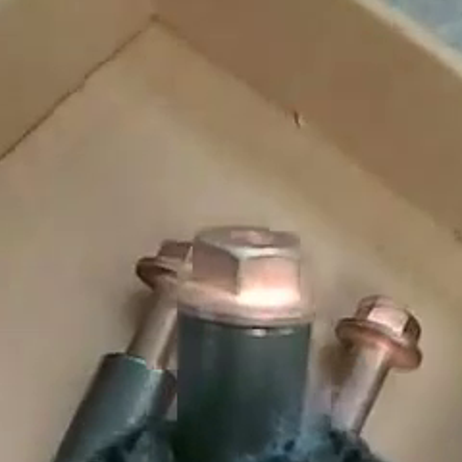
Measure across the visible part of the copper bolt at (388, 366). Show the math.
Real size ≈ 1.6 cm
Endpoints: (347, 364), (415, 368)
Apparent size = √((415 - 347)² + (368 - 364)²) = 68 px
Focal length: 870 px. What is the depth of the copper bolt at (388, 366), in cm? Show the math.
Distance from the camera = focal length × real size / apparent size = 870 × 1.6 / 68 = 20.5 cm
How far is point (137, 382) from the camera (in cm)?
18.1
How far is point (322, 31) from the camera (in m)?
0.196
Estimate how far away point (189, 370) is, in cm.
11.3
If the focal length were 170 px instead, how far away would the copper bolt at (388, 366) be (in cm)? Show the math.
Distance from the camera = focal length × real size / apparent size = 170 × 1.6 / 68 = 4.0 cm
